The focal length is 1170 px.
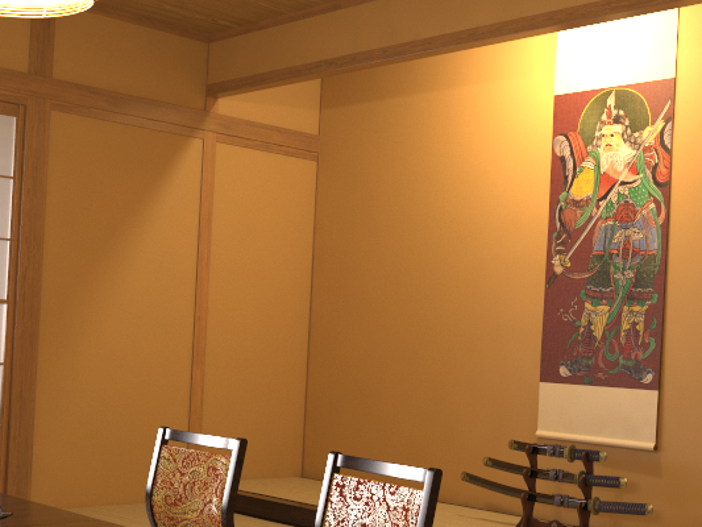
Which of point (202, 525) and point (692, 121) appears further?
point (692, 121)

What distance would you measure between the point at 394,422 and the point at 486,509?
76 centimetres

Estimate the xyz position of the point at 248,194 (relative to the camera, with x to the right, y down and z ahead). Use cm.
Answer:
(-57, -38, 651)

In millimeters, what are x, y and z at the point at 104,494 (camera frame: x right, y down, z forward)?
(-1246, 1168, 5821)

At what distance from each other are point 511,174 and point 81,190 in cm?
213

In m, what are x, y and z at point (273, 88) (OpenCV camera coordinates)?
(-0.44, -0.98, 6.65)

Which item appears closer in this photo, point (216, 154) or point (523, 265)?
point (523, 265)

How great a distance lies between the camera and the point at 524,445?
17.2 feet

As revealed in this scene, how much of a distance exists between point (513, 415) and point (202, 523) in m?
2.16

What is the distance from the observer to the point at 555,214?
5.61 m

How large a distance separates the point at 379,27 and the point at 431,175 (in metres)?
1.06

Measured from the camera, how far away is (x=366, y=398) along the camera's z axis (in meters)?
6.42

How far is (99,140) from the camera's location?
5851 mm

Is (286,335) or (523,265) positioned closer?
(523,265)

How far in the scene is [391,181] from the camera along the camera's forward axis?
6.42m

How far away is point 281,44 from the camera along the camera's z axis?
5.89 meters

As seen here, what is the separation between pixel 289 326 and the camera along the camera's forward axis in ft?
22.0

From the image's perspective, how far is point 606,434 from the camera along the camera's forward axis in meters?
5.28

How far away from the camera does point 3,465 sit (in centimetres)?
546

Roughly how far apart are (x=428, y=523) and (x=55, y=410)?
2.96 m

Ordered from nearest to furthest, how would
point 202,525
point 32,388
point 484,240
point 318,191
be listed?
1. point 202,525
2. point 32,388
3. point 484,240
4. point 318,191

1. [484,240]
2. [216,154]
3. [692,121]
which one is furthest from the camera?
[216,154]

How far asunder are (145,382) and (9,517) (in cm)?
286
